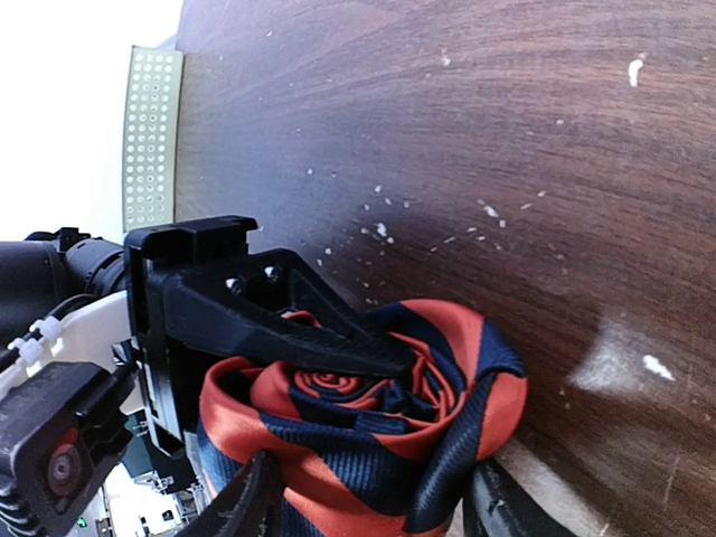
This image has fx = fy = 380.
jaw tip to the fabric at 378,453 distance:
1.7 cm
